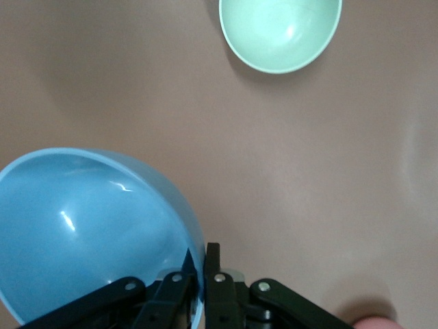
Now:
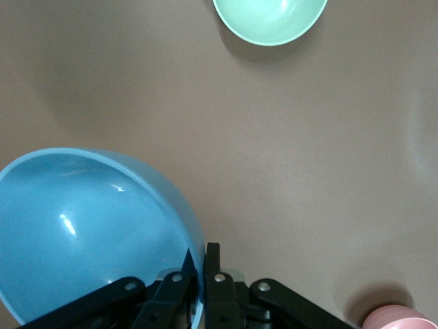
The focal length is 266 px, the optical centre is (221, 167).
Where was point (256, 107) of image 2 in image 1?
[258, 127]
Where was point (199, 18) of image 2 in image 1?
[206, 37]
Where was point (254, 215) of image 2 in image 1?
[249, 228]
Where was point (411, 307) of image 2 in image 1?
[394, 320]
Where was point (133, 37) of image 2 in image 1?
[139, 53]
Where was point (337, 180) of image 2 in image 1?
[331, 199]
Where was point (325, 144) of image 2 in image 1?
[322, 165]
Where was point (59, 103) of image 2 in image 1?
[64, 113]
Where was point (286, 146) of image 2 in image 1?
[284, 165]
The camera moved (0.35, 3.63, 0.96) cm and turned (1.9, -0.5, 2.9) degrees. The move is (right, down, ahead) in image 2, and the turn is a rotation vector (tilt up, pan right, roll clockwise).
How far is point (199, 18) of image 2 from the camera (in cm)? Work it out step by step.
Match in image 1: (206, 37)
Lens distortion: small
Corrected for the turn = (206, 37) rotated by (-1.9, 0.5, -2.9) degrees = (202, 49)
Disparity in y = 49 - 18 = 31 px
Pixels from centre = 49 - 167 = -118 px
Depth = (focal length × move down - pixels from centre × move ahead) / disparity = (266 × 3.63 - (-118) × 0.96) / 31 = (965.58 - (-113.28)) / 31 = 1078.86 / 31 = 34.8 cm
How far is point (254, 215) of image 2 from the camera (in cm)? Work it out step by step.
Match in image 1: (249, 228)
Lens distortion: small
Corrected for the turn = (249, 228) rotated by (-1.9, 0.5, -2.9) degrees = (255, 236)
Disparity in y = 236 - 215 = 21 px
Pixels from centre = 236 - 167 = 69 px
Depth = (focal length × move down - pixels from centre × move ahead) / disparity = (266 × 3.63 - 69 × 0.96) / 21 = (965.58 - 66.24) / 21 = 899.34 / 21 = 42.8 cm
